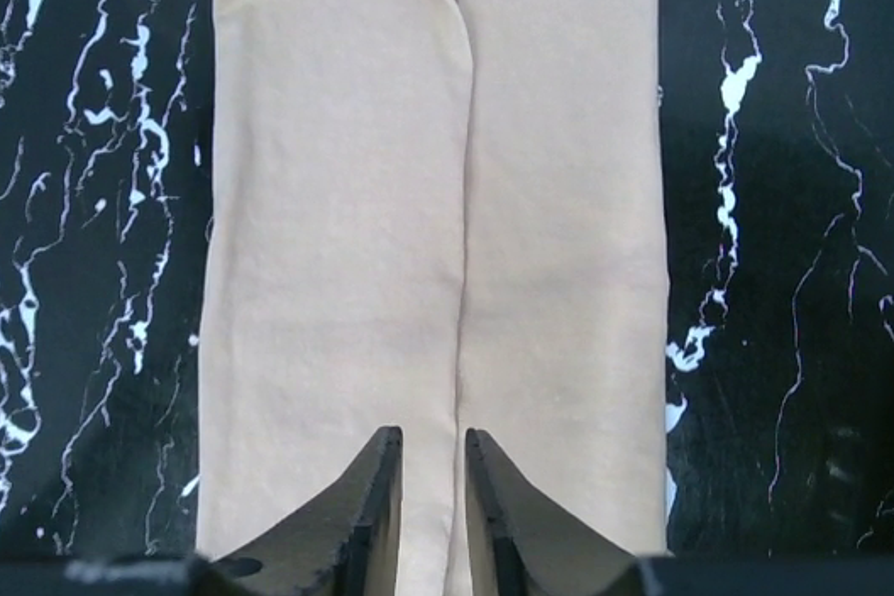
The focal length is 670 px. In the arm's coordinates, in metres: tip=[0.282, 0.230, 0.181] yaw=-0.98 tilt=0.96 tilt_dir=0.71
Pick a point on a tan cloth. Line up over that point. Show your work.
Tan cloth: pixel (342, 331)
Going straight down, the gripper lands at: (496, 429)
Gap right in the picture ≈ -0.073 m
Gap up in the picture ≈ 0.048 m
Picture right, in the arm's axes = (cos(yaw), sin(yaw)) = (cos(-0.98), sin(-0.98)) = (0.557, -0.830)
Picture up, in the arm's axes = (-sin(yaw), cos(yaw)) = (0.830, 0.557)
Move = gap right × picture right + gap up × picture up = -0.073 × (0.557, -0.830) + 0.048 × (0.830, 0.557) = (-0.001, 0.087) m
Goal = tip + move = (0.282, 0.230) + (-0.001, 0.087) = (0.281, 0.317) m
Distance to move = √((-0.001)² + 0.087²) = 0.087 m
Lined up to begin with (within 0.02 m)? 0.087 ≥ 0.02, so no
